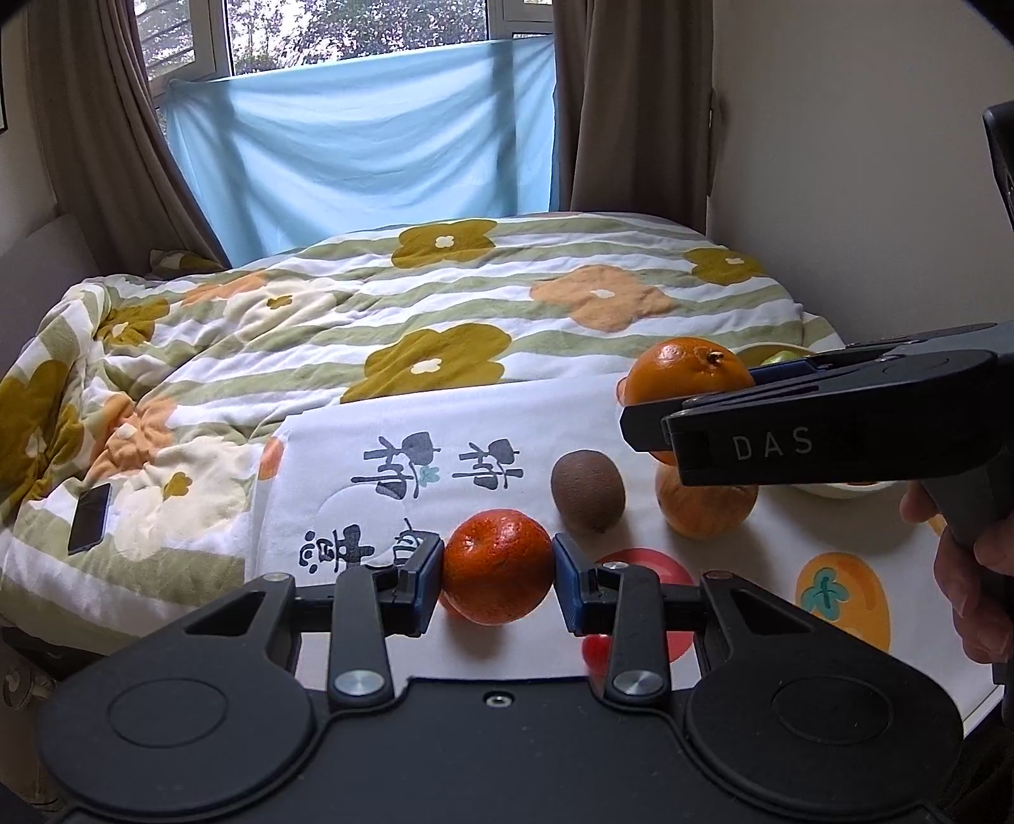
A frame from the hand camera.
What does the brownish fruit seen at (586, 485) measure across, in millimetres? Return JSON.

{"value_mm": 48}

